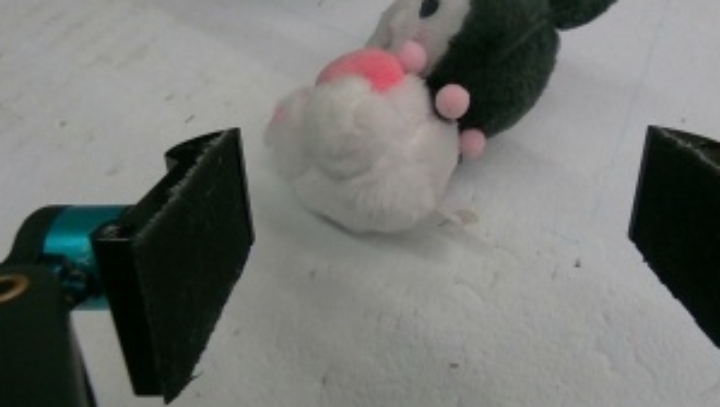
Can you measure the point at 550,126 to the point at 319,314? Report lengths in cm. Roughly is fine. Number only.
12
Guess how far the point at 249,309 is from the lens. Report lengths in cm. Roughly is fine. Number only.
16
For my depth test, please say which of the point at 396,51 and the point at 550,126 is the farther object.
point at 550,126
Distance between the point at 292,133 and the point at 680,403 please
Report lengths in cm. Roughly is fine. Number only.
14
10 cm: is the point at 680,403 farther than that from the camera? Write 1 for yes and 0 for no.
1
